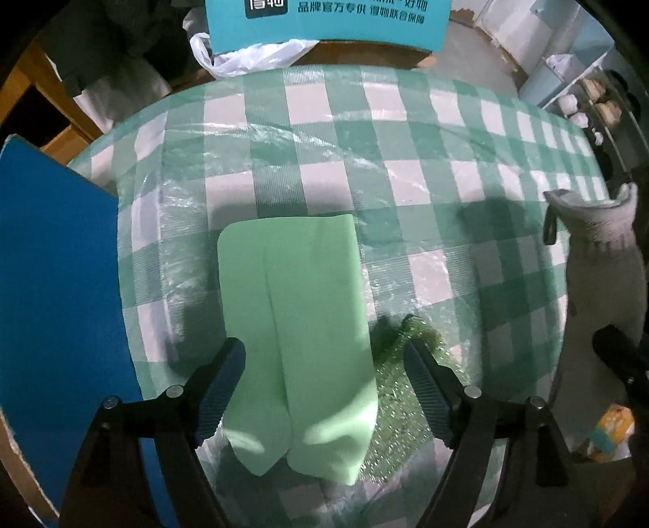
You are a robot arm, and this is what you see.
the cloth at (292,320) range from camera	13.6 cm
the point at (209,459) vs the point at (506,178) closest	The point at (209,459)
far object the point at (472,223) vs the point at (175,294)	The point at (472,223)
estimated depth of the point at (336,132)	15.2 cm
